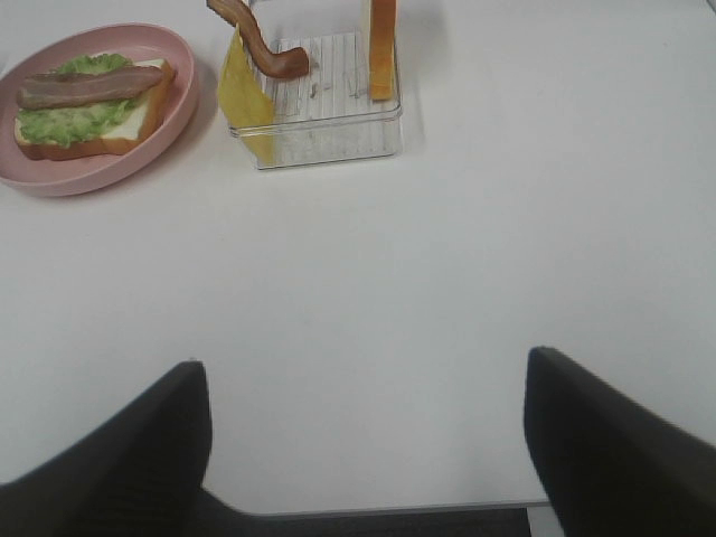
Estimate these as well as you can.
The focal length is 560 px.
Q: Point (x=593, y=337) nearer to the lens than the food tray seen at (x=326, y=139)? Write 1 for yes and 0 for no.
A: 1
